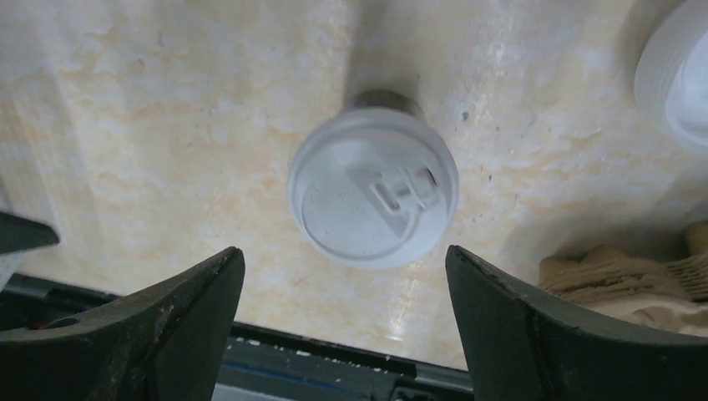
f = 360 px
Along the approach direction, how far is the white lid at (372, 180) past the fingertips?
1.5 in
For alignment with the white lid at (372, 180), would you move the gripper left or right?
Right
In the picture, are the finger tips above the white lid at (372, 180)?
No
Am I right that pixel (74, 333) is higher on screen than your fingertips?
No
